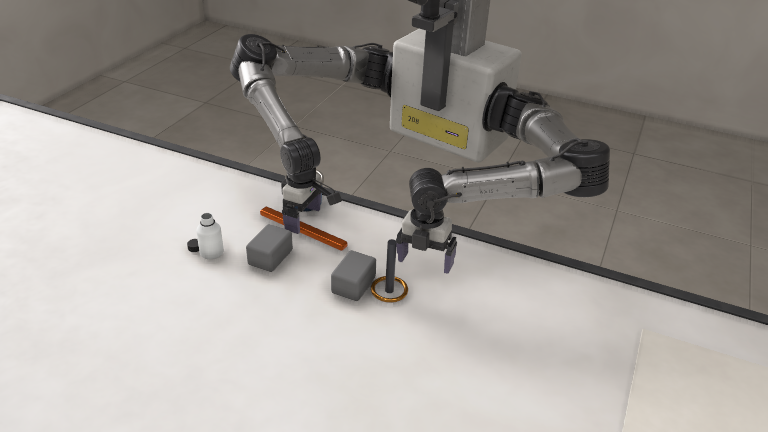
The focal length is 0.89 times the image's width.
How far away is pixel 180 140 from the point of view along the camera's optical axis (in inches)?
146.15

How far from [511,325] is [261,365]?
53.4 cm

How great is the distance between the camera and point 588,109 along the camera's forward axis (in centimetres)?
418.8

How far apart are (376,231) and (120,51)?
336.5cm

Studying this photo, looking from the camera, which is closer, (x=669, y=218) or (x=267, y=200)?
(x=267, y=200)

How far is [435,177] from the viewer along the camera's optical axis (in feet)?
4.489

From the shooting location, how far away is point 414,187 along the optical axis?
136.1 cm

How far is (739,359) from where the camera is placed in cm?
142.0

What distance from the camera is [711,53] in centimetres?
381.1

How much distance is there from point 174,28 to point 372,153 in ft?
6.858

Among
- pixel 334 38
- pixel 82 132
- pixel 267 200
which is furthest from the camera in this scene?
pixel 334 38

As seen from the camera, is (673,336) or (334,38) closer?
(673,336)

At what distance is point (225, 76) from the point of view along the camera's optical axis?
14.345 ft

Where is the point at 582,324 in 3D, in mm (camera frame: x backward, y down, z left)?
(-1491, 235, -431)

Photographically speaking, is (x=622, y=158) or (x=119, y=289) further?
(x=622, y=158)

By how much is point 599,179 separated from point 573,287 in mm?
319

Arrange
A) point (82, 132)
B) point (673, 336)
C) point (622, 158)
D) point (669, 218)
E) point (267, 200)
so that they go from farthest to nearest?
point (622, 158)
point (669, 218)
point (82, 132)
point (267, 200)
point (673, 336)

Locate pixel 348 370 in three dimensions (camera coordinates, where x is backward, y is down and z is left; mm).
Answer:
(-1363, 306, 70)

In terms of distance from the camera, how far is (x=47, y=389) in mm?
1299

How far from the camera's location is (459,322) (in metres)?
1.482

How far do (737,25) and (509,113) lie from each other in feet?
8.623

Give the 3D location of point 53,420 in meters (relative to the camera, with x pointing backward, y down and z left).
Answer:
(-1.243, 0.370, 0.598)

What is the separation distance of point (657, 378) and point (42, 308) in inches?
50.63
